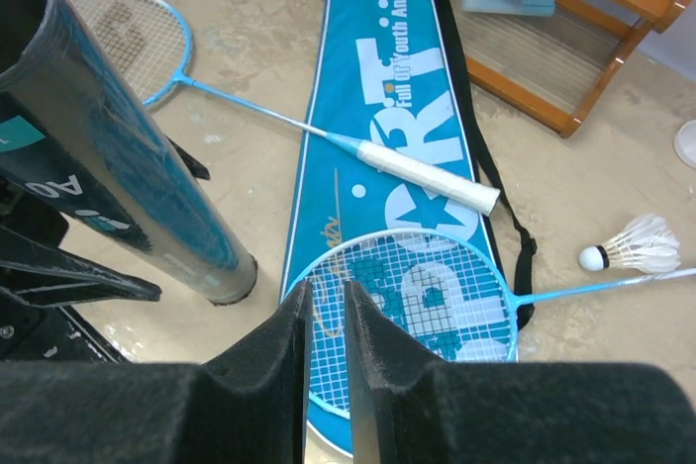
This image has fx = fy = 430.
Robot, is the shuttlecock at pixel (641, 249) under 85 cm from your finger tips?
yes
